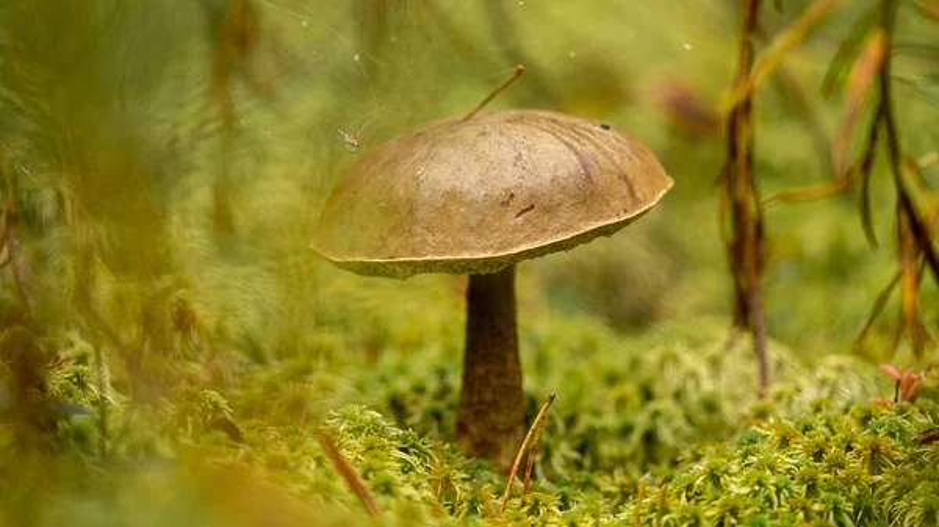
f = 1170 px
Give me the width of the mushroom stem, please. I need it in cm. Use a full sentence.
=> Side to side, the width of the mushroom stem is about 1.3 centimetres.
How much length does the dry stick on moss at column 521, row 451 have (cm)? Use a full sentence.
=> Lengthwise, the dry stick on moss at column 521, row 451 comes in at around 2.5 centimetres.
Tell me the distance from the viewpoint to the mushroom stem. I need it in cm. Use a full sentence.
=> From the viewpoint of this photo, the mushroom stem is 26.8 centimetres away.
Could you estimate how far the dry stick on moss at column 521, row 451 is from the camera (cm)? Use a full sentence.
=> The z-distance from the camera to the dry stick on moss at column 521, row 451 is 23.1 centimetres.
